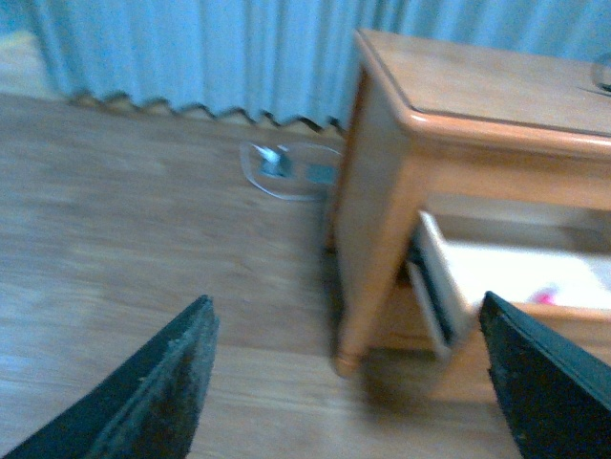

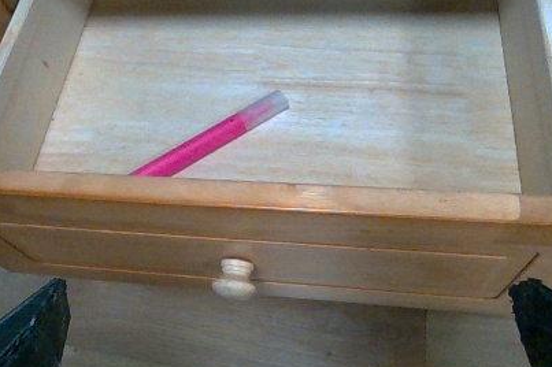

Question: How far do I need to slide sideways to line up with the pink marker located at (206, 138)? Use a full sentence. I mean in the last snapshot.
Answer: I need to move sideways to line up with the pink marker located at (206, 138), and the move is 3.1 cm to the left.

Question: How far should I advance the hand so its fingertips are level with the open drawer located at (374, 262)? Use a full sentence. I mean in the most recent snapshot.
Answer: The fingertips would draw level with the open drawer located at (374, 262) after a forward move of 14.1 cm.

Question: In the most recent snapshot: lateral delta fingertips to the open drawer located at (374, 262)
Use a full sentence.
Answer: The side-to-side move that centers the gripper on the open drawer located at (374, 262) is 6.1 cm to the right.

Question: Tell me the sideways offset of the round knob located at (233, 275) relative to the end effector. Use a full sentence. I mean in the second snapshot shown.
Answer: Taken left-right from the claw, the round knob located at (233, 275) is located 1.1 cm to the left.

